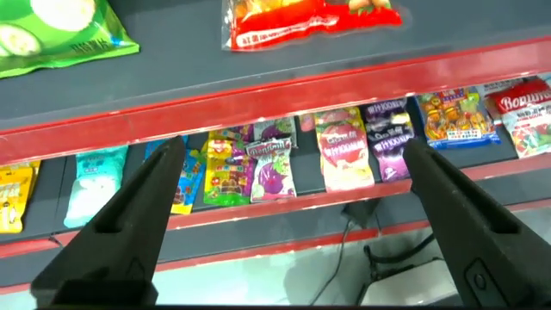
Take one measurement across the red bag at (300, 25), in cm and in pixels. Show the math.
Physical size ≈ 18.1 cm
Edge pixels: (226, 25), (399, 25)
Size in pixels = 399 - 226 = 173 px
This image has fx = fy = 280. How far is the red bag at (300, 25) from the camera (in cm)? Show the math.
Distance = focal length * physical size / size in pixels = 280 * 18.1 / 173 = 29.3 cm
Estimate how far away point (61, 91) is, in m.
0.300
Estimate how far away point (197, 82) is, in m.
0.284
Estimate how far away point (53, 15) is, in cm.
27.1
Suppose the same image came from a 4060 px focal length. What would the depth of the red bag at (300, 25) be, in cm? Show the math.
Distance = focal length * physical size / size in pixels = 4060 * 18.1 / 173 = 424.8 cm
